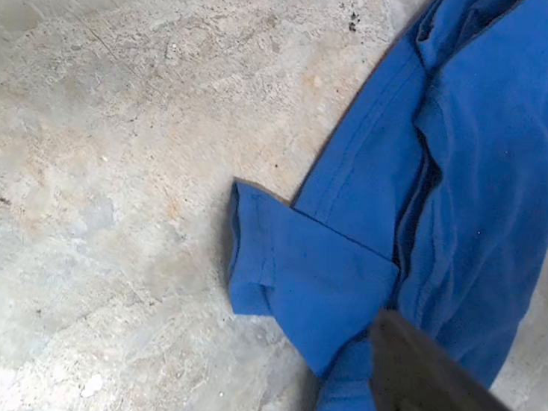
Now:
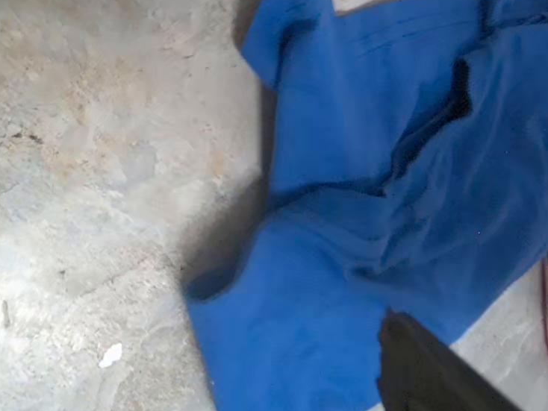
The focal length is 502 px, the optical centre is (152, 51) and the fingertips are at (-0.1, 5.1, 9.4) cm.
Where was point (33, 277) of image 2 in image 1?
[13, 316]
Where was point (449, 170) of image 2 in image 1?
[428, 205]
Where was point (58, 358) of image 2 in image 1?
[43, 388]
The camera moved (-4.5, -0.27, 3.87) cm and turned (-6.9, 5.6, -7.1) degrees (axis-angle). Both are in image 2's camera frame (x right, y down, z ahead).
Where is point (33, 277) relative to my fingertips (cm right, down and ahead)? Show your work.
Same point in image 1: (13, 316)
Lens distortion: small
With the camera's turn undone = (13, 316) rotated by (6.9, -5.6, 7.1) degrees = (-60, 229)
Shift in x = -60 - 33 = -93 px
Pixels from centre = -60 - 152 = -212 px
Depth = (focal length * move right - pixels from centre * move ahead) / shift = (502 * (-4.5) - (-212) * 3.87) / (-93) = (-2259 - (-820.44)) / (-93) = -1438.56 / (-93) = 15.5 cm
Right of the camera ~ -3.7 cm
Down from the camera ~ 6.5 cm
Offset = (right, down, depth) - fingertips = (-3.7, 6.5, 15.5) - (-0.1, 5.1, 9.4) = (-3.6, 1.4, 6.1) cm
Would the fingertips close on that exact spot? no
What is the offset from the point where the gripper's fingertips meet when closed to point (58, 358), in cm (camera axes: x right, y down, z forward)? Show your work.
Same point in image 1: (43, 388)
Lens distortion: small
With the camera's turn undone = (43, 388) rotated by (6.9, -5.6, 7.1) degrees = (-36, 297)
Shift in x = -36 - 58 = -94 px
Pixels from centre = -36 - 152 = -188 px
Depth = (focal length * move right - pixels from centre * move ahead) / shift = (502 * (-4.5) - (-188) * 3.87) / (-94) = (-2259 - (-727.56)) / (-94) = -1531.44 / (-94) = 16.3 cm
Right of the camera ~ -3.0 cm
Down from the camera ~ 9.3 cm
Offset = (right, down, depth) - fingertips = (-3.0, 9.3, 16.3) - (-0.1, 5.1, 9.4) = (-2.9, 4.2, 6.9) cm
Would the fingertips close on that exact spot? no
